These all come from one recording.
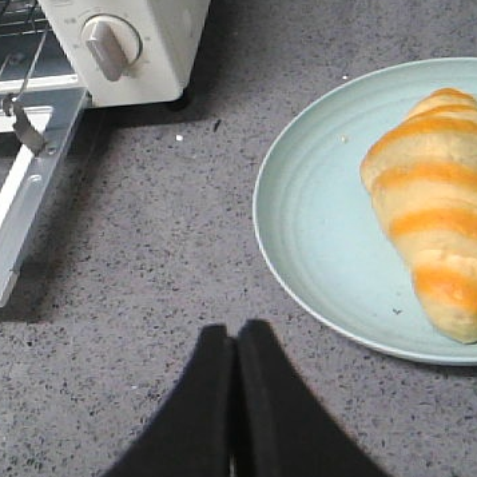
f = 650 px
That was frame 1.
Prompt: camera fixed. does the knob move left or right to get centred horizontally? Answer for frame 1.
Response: right

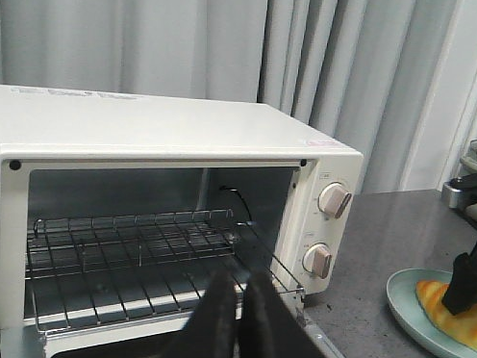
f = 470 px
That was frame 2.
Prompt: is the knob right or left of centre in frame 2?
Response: right

